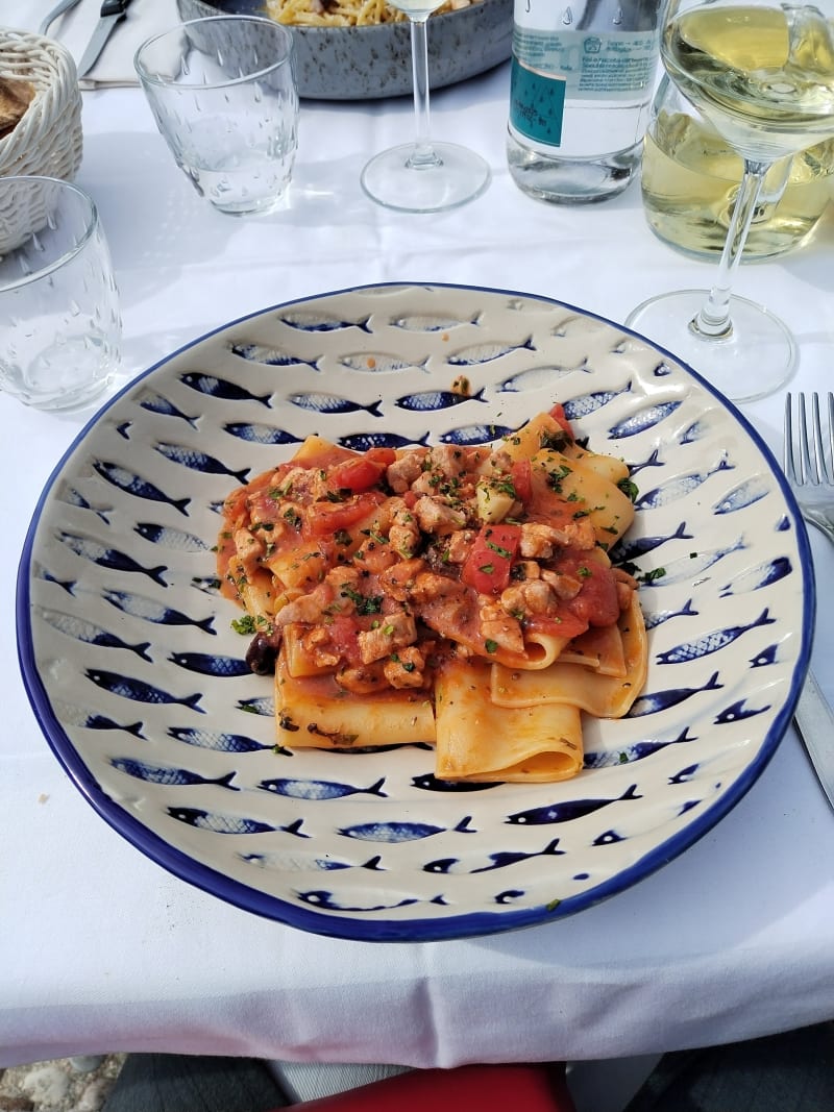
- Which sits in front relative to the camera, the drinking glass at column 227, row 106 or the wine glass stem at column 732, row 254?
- The wine glass stem
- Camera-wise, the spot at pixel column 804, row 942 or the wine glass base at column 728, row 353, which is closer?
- The spot at pixel column 804, row 942
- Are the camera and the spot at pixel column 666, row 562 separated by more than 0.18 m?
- Yes
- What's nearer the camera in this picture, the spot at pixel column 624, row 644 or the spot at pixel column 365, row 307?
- The spot at pixel column 624, row 644
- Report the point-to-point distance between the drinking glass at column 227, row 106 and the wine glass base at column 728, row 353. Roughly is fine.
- Approx. 0.28 m
